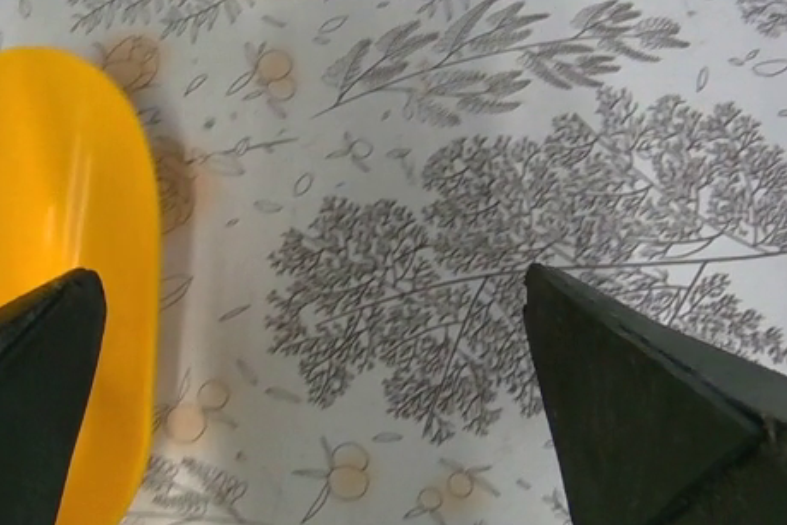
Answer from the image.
**Question:** How far left or right of the fingertips is the yellow scoop at 28,199?
[1] 6.8 centimetres left
[2] 6.8 centimetres right
**Answer:** 1

**Question:** With 7 centimetres more along my pointing direction, would I still be short of the yellow scoop at 28,199?
[1] No
[2] Yes
**Answer:** 1

